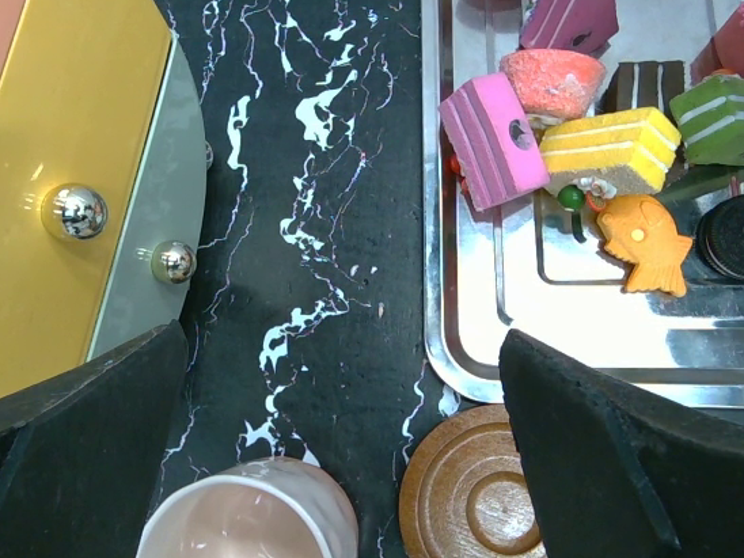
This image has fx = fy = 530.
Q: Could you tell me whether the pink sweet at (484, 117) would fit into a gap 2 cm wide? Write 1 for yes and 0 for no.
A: 0
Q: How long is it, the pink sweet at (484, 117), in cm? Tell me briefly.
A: 6.5 cm end to end.
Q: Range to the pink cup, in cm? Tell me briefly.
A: The pink cup sits about 29.0 cm away.
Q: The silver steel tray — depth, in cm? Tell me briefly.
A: It's about 30.3 cm away.
